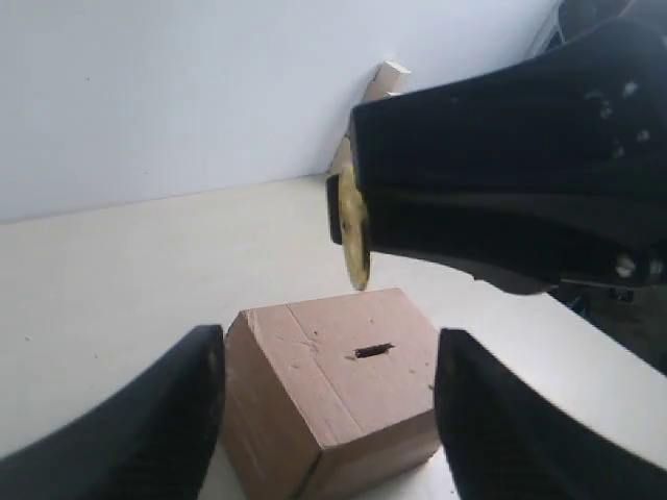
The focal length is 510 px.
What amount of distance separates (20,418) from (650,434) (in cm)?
72.6

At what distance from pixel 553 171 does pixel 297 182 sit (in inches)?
30.12

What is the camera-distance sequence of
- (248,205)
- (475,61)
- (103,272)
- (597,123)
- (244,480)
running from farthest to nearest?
1. (475,61)
2. (248,205)
3. (103,272)
4. (244,480)
5. (597,123)

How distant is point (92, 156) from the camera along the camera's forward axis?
1.880 feet

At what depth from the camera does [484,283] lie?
2.776 ft

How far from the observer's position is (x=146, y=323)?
509 mm

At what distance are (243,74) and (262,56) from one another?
3.3cm

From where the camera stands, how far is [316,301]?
0.464 metres

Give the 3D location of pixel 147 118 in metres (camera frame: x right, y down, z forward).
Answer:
(-0.211, -0.125, 0.592)

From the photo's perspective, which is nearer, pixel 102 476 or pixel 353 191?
pixel 102 476

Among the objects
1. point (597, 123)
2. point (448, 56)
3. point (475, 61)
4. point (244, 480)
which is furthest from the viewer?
point (475, 61)

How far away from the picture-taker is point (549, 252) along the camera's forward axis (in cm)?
15.8

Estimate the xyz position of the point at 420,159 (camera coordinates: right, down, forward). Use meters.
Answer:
(0.024, -0.018, 0.137)

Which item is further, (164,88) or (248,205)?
(248,205)

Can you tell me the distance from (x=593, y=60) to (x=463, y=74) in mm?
1021

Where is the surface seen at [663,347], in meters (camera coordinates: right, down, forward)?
(0.822, 0.299, 1.285)

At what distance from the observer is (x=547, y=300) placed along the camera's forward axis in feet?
2.913

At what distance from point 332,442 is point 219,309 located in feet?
0.834

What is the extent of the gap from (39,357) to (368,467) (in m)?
0.287

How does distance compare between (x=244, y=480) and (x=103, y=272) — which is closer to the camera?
(x=244, y=480)

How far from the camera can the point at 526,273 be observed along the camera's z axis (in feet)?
0.531

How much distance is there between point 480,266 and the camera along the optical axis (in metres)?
0.164

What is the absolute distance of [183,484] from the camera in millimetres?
92
